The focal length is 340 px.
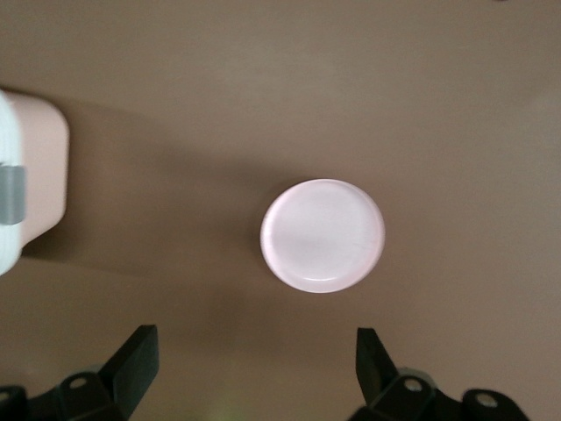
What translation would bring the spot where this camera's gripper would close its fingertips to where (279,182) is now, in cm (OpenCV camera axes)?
(0.5, -10.4, 35.3)

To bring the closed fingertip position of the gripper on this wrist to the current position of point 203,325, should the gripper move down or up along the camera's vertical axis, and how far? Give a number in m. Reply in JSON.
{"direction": "down", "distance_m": 0.135}

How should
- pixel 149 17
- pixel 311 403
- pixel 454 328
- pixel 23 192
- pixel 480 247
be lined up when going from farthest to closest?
pixel 311 403 → pixel 454 328 → pixel 480 247 → pixel 149 17 → pixel 23 192

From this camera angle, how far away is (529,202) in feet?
1.729

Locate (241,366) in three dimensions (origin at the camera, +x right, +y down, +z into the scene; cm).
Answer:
(-7.3, 27.4, 60.1)

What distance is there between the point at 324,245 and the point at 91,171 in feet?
1.230

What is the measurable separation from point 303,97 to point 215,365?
1.559ft

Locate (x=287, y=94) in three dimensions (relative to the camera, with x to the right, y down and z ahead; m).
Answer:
(0.006, -0.168, 0.484)

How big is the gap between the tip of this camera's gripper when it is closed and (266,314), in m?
0.426

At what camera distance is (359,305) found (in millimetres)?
571

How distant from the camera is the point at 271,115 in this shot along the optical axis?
1.610 ft

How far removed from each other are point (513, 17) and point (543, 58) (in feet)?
0.239

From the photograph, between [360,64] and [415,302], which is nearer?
[360,64]

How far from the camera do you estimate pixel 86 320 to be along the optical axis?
1.889ft

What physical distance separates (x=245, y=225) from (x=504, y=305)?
1.507 feet

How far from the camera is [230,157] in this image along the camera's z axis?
506mm

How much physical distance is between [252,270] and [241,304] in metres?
0.065

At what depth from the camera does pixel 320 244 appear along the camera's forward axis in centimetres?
53.9

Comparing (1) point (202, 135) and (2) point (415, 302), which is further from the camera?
(2) point (415, 302)

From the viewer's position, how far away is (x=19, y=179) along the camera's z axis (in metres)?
0.367

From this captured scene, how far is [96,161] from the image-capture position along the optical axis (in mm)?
506

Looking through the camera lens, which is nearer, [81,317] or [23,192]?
[23,192]

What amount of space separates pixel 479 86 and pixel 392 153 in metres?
0.152

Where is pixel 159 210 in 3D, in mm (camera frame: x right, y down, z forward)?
(-192, -2, 527)

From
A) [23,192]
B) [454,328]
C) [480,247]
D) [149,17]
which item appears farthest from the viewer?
[454,328]

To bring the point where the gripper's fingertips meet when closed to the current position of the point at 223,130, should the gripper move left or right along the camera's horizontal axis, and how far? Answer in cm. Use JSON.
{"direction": "left", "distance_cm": 7.6}

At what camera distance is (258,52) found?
469mm
